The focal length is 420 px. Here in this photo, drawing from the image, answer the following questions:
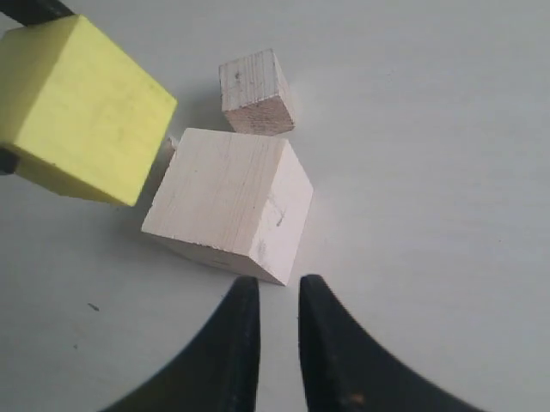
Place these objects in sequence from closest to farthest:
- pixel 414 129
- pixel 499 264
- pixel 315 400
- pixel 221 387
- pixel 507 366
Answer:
pixel 221 387 → pixel 315 400 → pixel 507 366 → pixel 499 264 → pixel 414 129

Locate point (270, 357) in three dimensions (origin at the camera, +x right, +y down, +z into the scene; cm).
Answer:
(-0.2, 11.7, 29.7)

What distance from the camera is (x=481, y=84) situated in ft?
1.085

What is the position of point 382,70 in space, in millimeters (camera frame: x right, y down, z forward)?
(94, -103, 366)

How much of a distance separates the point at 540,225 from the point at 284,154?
6.75 inches

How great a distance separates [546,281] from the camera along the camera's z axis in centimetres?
26.2

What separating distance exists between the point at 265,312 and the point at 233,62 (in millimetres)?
205

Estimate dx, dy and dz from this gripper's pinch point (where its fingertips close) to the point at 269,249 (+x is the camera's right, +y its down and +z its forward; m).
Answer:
(-0.004, 0.005, 0.152)

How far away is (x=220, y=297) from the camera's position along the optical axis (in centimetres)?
32.8

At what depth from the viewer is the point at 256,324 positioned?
10.5 centimetres

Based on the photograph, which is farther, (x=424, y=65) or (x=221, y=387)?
(x=424, y=65)

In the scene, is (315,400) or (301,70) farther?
(301,70)

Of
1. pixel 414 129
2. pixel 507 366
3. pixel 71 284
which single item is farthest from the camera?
pixel 71 284

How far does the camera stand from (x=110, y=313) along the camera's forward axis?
1.167ft

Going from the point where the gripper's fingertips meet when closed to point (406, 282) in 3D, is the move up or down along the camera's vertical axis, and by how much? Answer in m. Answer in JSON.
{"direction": "down", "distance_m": 0.029}

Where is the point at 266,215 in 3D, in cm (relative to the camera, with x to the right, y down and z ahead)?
(-0.4, 1.6, 26.0)

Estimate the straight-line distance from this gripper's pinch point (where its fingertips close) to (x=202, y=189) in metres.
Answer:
0.166

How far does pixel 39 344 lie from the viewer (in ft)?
1.202

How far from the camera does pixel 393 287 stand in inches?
11.39

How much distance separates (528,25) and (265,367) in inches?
13.03

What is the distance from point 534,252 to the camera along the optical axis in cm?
27.1

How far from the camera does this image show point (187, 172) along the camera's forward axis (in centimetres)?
28.5

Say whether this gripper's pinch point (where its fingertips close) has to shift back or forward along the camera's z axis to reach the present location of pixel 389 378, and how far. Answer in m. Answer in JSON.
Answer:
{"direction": "back", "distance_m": 0.051}

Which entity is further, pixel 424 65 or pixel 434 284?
pixel 424 65

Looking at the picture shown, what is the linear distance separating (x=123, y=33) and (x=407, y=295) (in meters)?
0.434

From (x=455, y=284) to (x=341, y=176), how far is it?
0.371ft

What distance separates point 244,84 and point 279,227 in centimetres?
12.8
